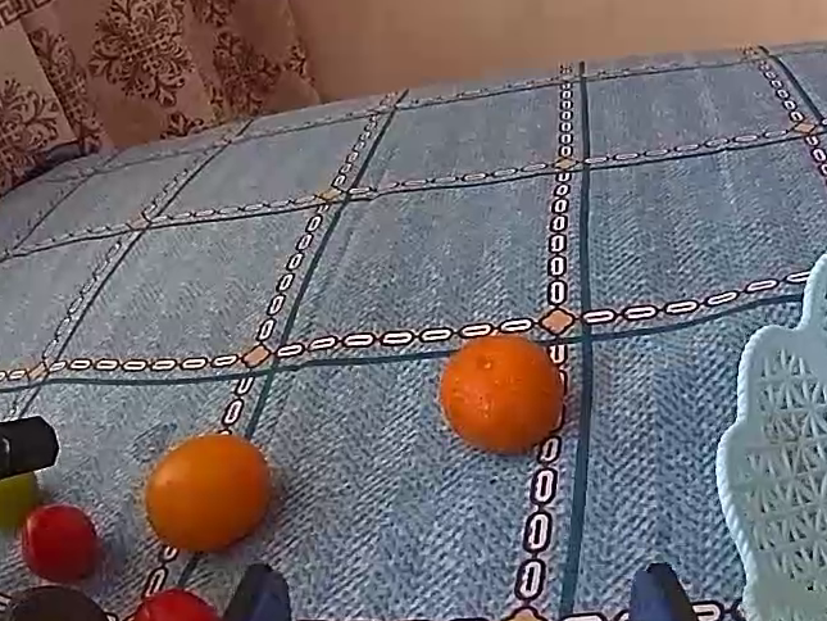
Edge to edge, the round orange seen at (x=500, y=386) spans 3.8 cm.
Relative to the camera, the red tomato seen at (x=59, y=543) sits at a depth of 24.8 cm.
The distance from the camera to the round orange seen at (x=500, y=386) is 24.1 cm.
